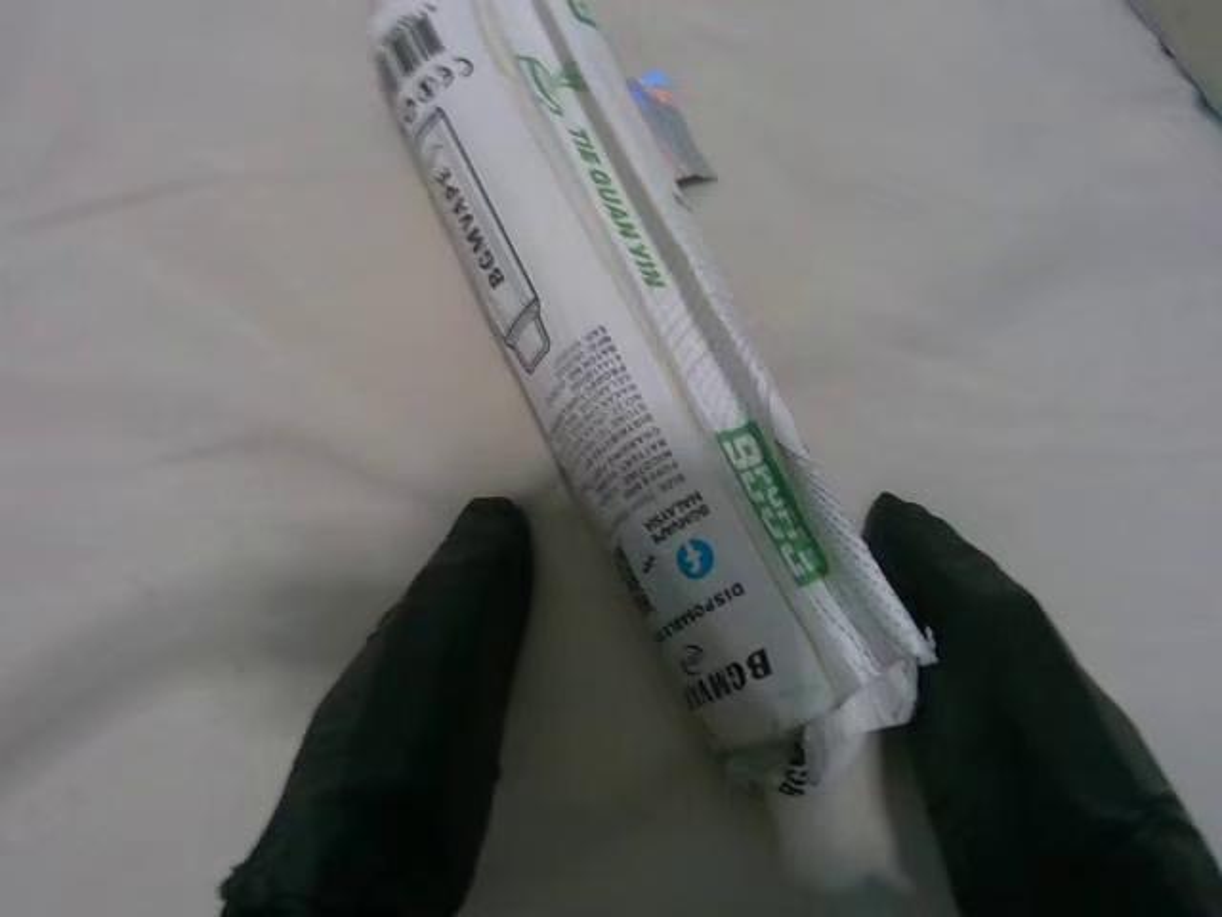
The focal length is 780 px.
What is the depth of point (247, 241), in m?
0.116
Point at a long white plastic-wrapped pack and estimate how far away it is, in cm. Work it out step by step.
Position in the image: (611, 365)
Edges: (540, 426), (735, 321)
Size in pixels = sqrt((735 - 540)^2 + (426 - 321)^2) = 221 px
Real size: about 2.8 cm
Distance from the camera = focal length * real size / size in pixels = 780 * 2.8 / 221 = 9.9 cm
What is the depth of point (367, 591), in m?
0.100
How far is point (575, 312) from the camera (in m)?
0.100
